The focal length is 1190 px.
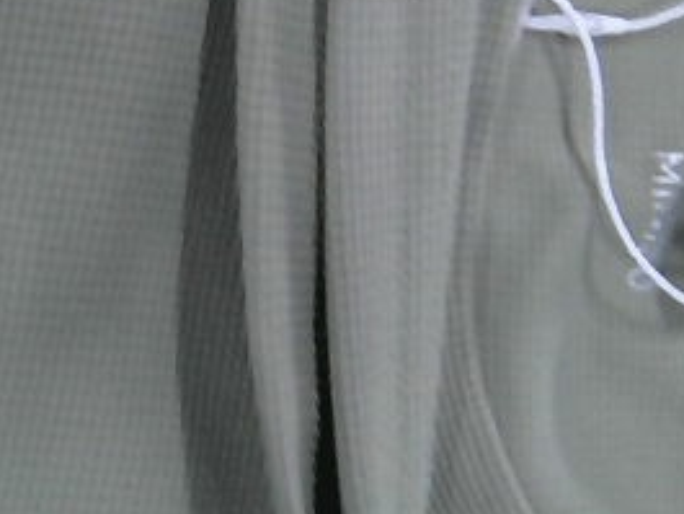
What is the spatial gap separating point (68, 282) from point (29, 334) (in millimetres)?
10

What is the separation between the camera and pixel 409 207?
0.20m

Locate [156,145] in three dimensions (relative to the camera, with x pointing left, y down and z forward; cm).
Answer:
(3.0, -1.8, 19.1)

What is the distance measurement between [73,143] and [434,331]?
0.222ft

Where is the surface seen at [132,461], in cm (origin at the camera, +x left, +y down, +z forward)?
(3.5, 3.4, 19.6)

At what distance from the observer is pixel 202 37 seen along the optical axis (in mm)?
190

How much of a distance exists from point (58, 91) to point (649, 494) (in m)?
0.13

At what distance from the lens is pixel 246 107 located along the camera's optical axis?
0.635ft

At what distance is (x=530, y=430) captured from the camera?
217 mm

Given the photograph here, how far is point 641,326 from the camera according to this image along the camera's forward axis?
0.22m

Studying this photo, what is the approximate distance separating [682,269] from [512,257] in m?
0.03

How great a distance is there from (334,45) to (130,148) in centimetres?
3.7

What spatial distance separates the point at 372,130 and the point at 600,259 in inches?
1.92

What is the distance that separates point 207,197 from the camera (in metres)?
0.19

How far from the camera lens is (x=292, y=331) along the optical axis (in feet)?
0.66

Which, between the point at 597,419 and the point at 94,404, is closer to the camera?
the point at 94,404

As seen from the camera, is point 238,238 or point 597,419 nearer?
point 238,238

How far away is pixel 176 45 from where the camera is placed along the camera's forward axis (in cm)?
18.9

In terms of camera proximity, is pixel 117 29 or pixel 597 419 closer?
pixel 117 29

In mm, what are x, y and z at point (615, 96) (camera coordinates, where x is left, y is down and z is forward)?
(-46, -28, 213)

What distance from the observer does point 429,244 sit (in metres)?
0.20
